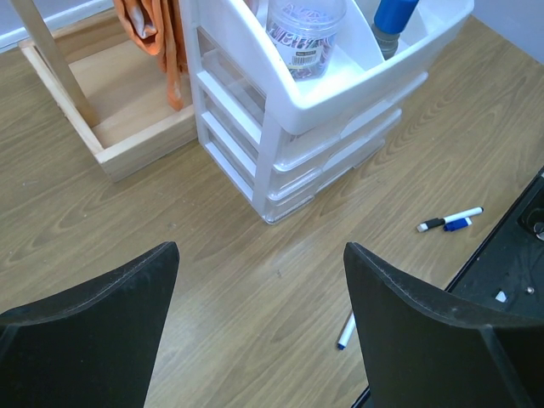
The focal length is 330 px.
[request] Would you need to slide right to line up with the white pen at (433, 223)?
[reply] Yes.
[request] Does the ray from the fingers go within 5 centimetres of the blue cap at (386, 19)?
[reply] No.
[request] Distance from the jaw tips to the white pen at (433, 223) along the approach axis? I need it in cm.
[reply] 20.0 centimetres.
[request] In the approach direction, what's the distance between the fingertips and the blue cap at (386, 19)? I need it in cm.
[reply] 20.5 centimetres.
